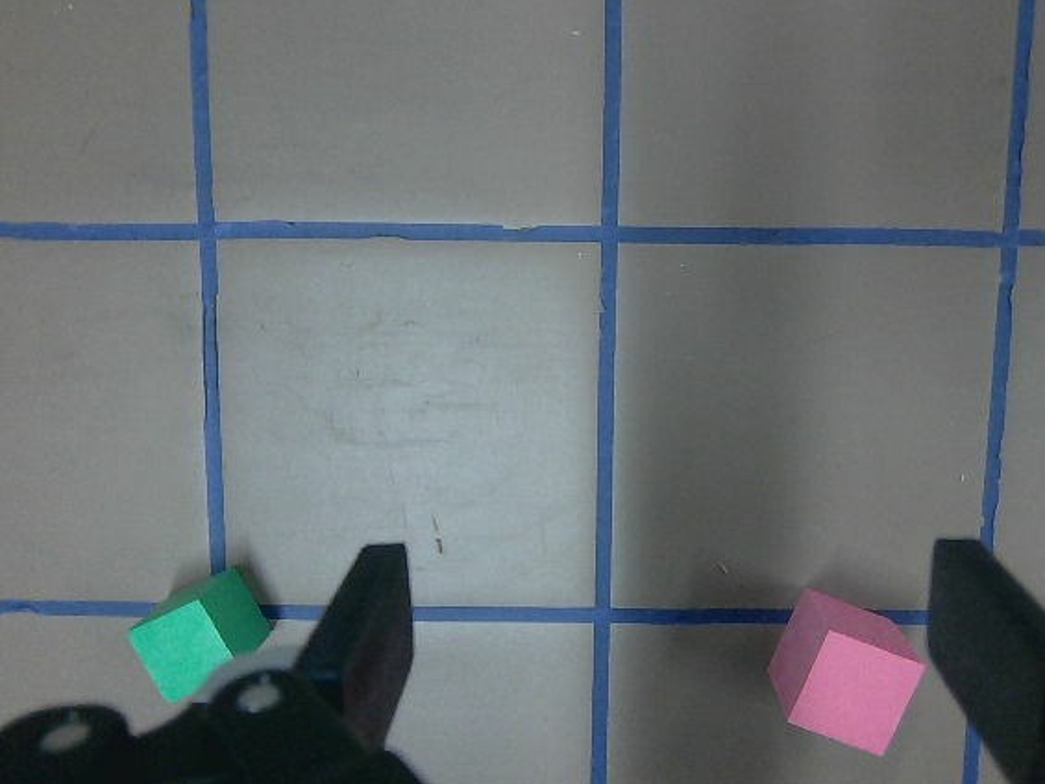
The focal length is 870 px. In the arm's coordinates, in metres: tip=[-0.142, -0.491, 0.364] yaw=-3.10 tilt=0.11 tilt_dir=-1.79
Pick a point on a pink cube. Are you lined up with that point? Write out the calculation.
Pink cube: at (844, 670)
Going straight down, the gripper lands at: (623, 352)
Gap right in the image ≈ 0.119 m
Gap up in the image ≈ -0.173 m
Image right, in the arm's axes = (cos(yaw), sin(yaw)) = (cos(-3.10), sin(-3.10)) = (-0.999, -0.042)
Image up, in the arm's axes = (-sin(yaw), cos(yaw)) = (0.042, -0.999)
Move = gap right · image right + gap up · image up = 0.119 · (-0.999, -0.042) + (-0.173) · (0.042, -0.999) = (-0.126, 0.168) m
New position = tip + move = (-0.142, -0.491) + (-0.126, 0.168) = (-0.268, -0.323) m
Length of the move = √((-0.126)² + 0.168²) = 0.210 m
Lined up (within 0.02 m)? 0.210 ≥ 0.02, so no
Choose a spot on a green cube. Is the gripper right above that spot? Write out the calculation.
Green cube: at (211, 624)
Going straight down, the gripper lands at: (623, 352)
Gap right in the image ≈ -0.233 m
Gap up in the image ≈ -0.143 m
Image right, in the arm's axes = (cos(yaw), sin(yaw)) = (cos(-3.10), sin(-3.10)) = (-0.999, -0.042)
Image up, in the arm's axes = (-sin(yaw), cos(yaw)) = (0.042, -0.999)
Move = gap right · image right + gap up · image up = -0.233 · (-0.999, -0.042) + (-0.143) · (0.042, -0.999) = (0.227, 0.153) m
New position = tip + move = (-0.142, -0.491) + (0.227, 0.153) = (0.085, -0.338) m
Length of the move = √(0.227² + 0.153²) = 0.274 m
Lined up (within 0.02 m)? 0.274 ≥ 0.02, so no
